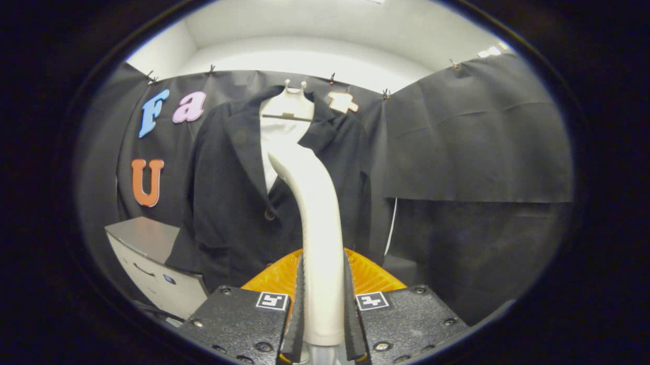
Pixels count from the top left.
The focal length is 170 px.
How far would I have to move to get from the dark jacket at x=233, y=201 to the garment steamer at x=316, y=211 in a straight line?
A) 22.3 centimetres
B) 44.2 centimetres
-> A
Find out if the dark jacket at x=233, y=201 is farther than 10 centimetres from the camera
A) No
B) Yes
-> B
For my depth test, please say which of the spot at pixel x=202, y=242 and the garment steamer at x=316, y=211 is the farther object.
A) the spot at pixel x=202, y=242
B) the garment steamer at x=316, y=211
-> A
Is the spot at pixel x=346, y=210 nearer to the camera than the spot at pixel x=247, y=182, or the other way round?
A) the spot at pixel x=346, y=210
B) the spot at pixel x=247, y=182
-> B
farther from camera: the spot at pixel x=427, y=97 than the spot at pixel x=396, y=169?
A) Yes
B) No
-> B
